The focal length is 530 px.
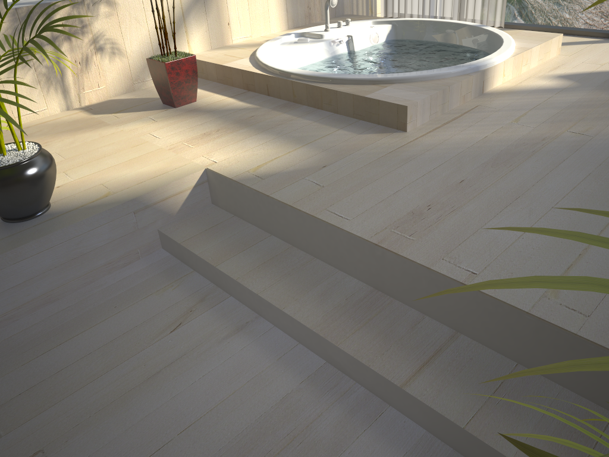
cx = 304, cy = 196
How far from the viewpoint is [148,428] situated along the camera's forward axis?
1.41 m

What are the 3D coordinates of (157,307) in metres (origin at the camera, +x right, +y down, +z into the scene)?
(-0.52, 0.39, 1.85)

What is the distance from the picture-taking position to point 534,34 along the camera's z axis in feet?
11.0

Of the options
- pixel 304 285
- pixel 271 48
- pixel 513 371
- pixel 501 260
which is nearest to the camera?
pixel 513 371

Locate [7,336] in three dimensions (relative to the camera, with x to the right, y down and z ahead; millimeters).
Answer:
(-1004, 471, 1779)

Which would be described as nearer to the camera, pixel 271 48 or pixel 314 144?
pixel 314 144

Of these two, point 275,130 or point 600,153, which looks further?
point 275,130

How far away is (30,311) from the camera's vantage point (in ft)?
6.14

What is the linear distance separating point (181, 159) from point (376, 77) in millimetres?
1063

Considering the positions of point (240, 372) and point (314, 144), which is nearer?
point (240, 372)

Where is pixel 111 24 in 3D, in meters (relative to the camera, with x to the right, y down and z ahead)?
(-1.15, -1.03, 3.14)

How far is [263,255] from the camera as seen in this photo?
1.92 meters

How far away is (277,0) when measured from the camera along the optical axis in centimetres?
395

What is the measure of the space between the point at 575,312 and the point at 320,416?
71 centimetres

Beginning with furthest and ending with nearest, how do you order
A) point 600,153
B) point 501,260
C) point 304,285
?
point 600,153, point 304,285, point 501,260

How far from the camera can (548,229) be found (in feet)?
0.63

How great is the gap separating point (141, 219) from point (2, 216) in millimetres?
483

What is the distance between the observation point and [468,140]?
2.28m

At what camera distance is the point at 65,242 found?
188cm

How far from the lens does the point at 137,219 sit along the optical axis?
2067 millimetres

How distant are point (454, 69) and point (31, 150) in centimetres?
198

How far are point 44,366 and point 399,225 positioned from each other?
1.21 m

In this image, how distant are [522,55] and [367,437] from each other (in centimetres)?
245
